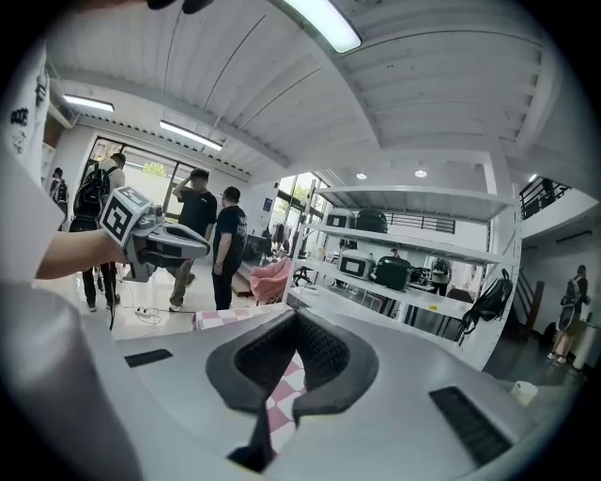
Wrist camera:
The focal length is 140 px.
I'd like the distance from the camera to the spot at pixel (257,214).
I'd estimate 15.4 ft.
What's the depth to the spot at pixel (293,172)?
The spot at pixel (293,172) sits about 9.8 ft away.
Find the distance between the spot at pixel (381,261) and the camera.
3.6 ft or so.
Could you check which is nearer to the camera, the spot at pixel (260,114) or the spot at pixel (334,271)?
The spot at pixel (334,271).
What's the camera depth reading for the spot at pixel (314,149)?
Estimated at 7.8 ft.
